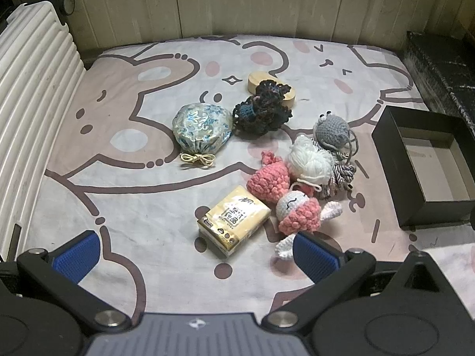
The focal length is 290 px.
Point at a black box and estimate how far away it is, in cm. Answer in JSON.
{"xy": [437, 173], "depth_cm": 37.4}
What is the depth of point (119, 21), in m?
0.572
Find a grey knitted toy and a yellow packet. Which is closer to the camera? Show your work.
Grey knitted toy: pixel (333, 132), depth ≈ 37.4 cm
Yellow packet: pixel (239, 214), depth ≈ 33.9 cm
Depths: 33.9 < 37.4
Answer: yellow packet
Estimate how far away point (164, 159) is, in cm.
43.0
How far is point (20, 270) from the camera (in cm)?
7.9
